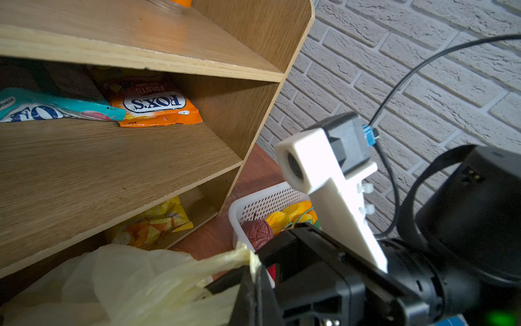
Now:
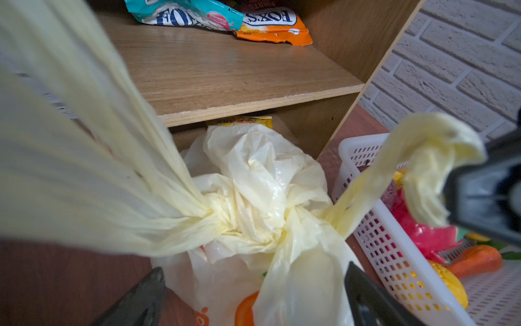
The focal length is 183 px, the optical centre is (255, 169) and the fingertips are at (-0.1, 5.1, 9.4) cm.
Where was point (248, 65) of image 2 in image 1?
[130, 163]
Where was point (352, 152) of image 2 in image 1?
[241, 210]
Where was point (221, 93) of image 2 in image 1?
[92, 210]
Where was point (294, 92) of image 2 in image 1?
[175, 187]
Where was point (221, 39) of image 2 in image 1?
[101, 130]
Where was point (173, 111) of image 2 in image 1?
[25, 255]
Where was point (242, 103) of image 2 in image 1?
[117, 217]
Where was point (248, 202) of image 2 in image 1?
out of view
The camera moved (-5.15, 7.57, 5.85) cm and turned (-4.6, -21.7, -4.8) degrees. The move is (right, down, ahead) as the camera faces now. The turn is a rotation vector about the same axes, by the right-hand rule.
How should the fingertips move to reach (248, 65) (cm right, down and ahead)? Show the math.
Match in image 1: (130, 163)
Lens distortion: small, but non-square pixels can throw off triangulation
Depth ~ 21.2 cm
Right of the camera ~ -0.9 cm
Down from the camera ~ -11.3 cm
From the fingertips = (right, down, depth) - fingertips = (-0.9, -11.3, 21.2) - (-0.1, 5.1, 9.4) = (-0.8, -16.4, 11.8) cm
Between the fingers? no
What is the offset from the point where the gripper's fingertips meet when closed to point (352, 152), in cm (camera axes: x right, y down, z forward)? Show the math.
Match in image 1: (241, 210)
Lens distortion: small, but non-square pixels can throw off triangulation
Depth ~ 29.8 cm
Right of the camera ~ 15.7 cm
Down from the camera ~ -2.6 cm
From the fingertips = (right, down, depth) - fingertips = (15.7, -2.6, 29.8) - (-0.1, 5.1, 9.4) = (15.8, -7.7, 20.4) cm
Between the fingers? no
